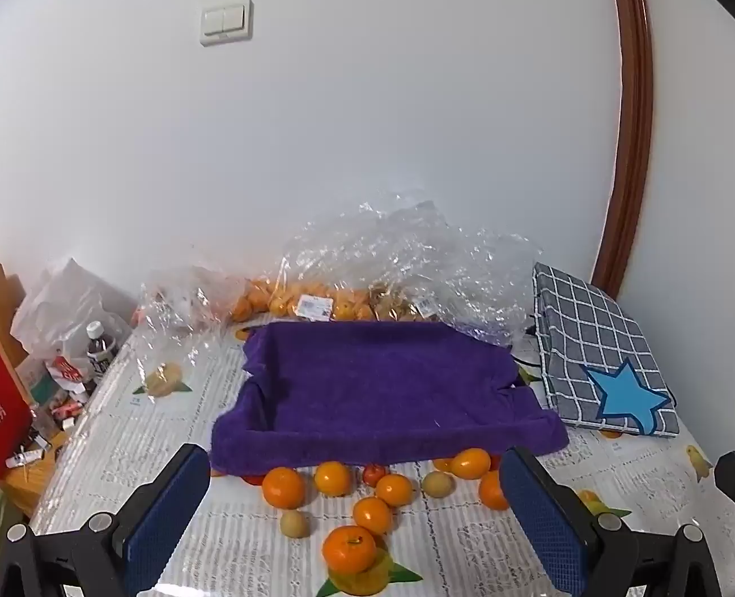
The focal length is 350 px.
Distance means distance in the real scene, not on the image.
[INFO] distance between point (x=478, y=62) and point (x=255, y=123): 16.1 in.
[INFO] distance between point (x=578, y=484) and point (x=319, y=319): 17.0 in.
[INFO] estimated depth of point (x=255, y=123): 20.6 in.
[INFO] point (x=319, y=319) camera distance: 21.3 in.
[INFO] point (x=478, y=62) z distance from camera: 19.8 in.
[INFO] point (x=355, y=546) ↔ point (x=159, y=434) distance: 10.3 in.
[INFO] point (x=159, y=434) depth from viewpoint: 12.9 in.
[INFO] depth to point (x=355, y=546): 8.4 in.
